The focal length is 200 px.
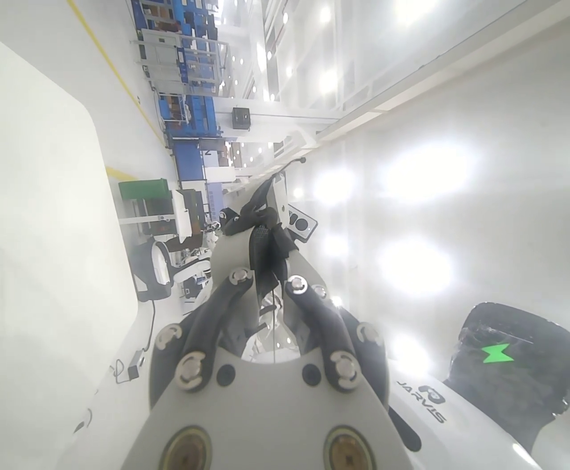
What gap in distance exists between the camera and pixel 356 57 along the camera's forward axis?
149.22 inches

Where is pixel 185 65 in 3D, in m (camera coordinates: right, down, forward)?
(-1.959, -3.733, 4.402)

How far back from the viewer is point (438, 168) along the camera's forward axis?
3.14 metres

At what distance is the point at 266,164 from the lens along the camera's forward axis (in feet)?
22.27

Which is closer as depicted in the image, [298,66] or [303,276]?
[303,276]

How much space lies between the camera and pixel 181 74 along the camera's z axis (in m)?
4.44

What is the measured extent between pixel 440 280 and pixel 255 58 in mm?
6804

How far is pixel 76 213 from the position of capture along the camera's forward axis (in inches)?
16.11

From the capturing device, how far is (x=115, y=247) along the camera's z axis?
21.41 inches

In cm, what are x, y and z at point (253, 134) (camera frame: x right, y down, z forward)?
(-58.6, -275.1, 551.6)

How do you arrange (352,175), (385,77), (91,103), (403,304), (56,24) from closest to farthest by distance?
1. (56,24)
2. (91,103)
3. (385,77)
4. (403,304)
5. (352,175)

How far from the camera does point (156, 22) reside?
4.12 m

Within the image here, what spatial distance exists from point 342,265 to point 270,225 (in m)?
5.43

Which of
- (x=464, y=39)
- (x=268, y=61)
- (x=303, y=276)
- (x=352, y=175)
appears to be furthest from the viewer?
(x=268, y=61)

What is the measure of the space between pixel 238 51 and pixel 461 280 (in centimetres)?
716.6

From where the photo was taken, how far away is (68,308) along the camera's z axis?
347mm

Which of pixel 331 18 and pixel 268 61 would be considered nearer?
pixel 331 18

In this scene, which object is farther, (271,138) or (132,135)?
(271,138)

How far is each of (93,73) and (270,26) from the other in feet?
16.46

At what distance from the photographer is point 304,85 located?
5034 millimetres

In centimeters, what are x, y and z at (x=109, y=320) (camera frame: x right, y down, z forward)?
(-38.7, 20.5, 46.7)

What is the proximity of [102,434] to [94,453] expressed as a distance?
0.11 meters

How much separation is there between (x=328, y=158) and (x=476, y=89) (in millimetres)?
2809
